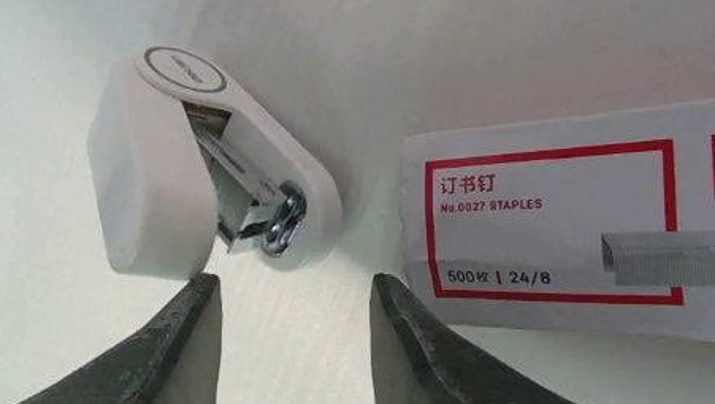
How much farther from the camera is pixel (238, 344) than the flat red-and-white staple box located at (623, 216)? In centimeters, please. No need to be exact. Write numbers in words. eight centimetres
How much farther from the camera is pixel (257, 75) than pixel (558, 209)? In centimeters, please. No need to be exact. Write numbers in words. five centimetres
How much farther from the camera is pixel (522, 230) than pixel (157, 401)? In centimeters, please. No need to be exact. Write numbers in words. four centimetres
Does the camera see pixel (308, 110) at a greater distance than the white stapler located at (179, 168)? yes
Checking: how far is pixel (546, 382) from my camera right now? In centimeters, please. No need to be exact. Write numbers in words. fourteen centimetres
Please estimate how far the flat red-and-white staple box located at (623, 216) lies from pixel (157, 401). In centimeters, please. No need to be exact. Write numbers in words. eight centimetres
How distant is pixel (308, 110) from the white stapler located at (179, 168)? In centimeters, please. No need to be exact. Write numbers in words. four centimetres
